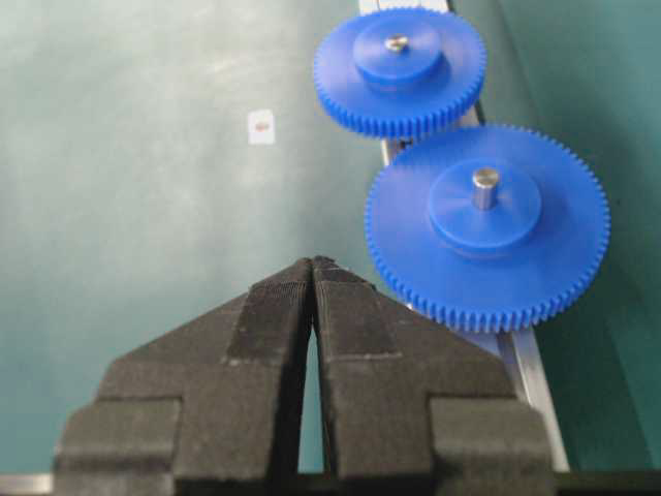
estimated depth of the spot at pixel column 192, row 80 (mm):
491
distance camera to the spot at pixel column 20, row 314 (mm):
403
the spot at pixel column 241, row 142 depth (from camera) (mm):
451
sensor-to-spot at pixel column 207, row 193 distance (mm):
431
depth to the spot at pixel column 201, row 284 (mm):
395
